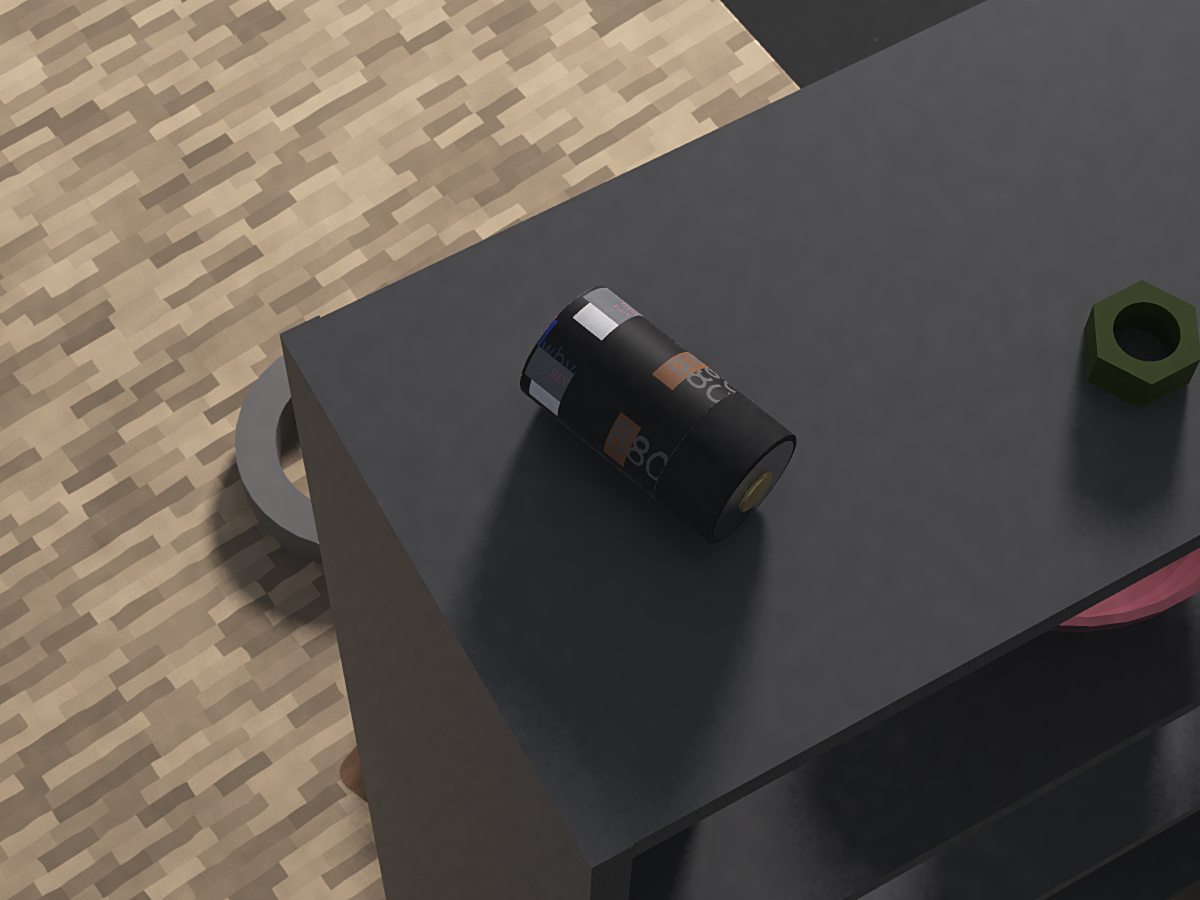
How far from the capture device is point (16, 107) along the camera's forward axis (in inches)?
52.32

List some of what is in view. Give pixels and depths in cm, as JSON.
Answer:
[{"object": "battery", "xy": [657, 413], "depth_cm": 61.4}]

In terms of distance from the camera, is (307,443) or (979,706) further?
(979,706)

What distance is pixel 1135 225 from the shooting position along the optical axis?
2.221 feet

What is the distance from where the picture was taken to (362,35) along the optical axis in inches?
53.26

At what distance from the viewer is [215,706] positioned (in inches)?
46.81

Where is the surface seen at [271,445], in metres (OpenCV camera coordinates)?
(-0.154, -0.002, 1.221)

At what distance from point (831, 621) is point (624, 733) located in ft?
0.189

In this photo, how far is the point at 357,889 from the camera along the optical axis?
115.3 centimetres

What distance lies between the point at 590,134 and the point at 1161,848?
1.499ft

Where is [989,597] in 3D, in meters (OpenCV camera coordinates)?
(0.094, 0.036, 0.630)

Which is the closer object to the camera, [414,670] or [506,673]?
[506,673]

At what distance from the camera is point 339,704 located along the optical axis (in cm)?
119.1

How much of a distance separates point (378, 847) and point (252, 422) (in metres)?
0.268

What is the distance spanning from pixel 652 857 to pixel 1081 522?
0.205m

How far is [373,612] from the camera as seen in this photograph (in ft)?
2.410

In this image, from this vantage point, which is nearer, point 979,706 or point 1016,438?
point 1016,438

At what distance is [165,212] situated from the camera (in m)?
1.303
